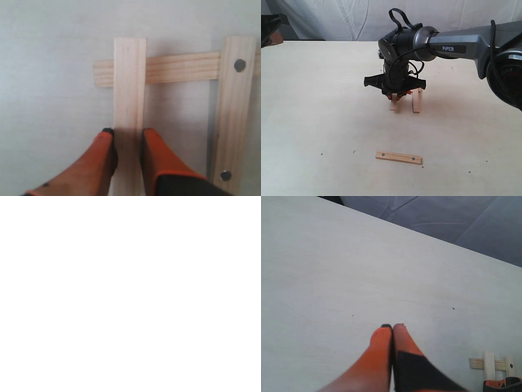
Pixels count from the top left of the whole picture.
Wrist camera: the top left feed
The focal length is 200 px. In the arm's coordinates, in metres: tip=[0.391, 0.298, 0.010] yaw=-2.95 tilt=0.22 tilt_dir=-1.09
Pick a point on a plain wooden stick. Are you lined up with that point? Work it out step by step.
Plain wooden stick: at (129, 82)
Going straight down, the gripper lands at: (128, 142)
Gap right in the image: about 0.000 m
Gap up in the image: about 0.037 m
Image right, in the arm's axes = (cos(yaw), sin(yaw)) = (cos(-2.95), sin(-2.95)) = (-0.982, -0.190)
Image up, in the arm's axes = (-sin(yaw), cos(yaw)) = (0.190, -0.982)
Move = gap right * image right + gap up * image up = 0.000 * (-0.982, -0.190) + 0.037 * (0.190, -0.982) = (0.007, -0.036) m
New position = tip + move = (0.391, 0.298) + (0.007, -0.036) = (0.398, 0.262) m
Distance to move = sqrt(0.007^2 + (-0.036)^2) = 0.037 m
Lined up (within 0.02 m)? 0.037 >= 0.02, so no
